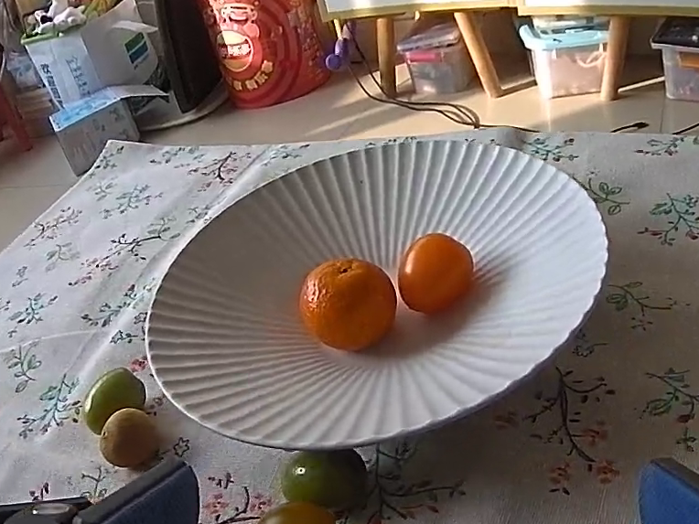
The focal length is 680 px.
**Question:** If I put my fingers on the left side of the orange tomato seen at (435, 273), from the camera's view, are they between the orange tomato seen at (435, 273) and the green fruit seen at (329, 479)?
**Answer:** Yes.

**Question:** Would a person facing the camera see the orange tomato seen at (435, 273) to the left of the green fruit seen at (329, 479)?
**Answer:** Yes.

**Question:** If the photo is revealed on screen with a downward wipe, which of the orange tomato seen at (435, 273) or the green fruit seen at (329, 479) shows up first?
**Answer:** The orange tomato.

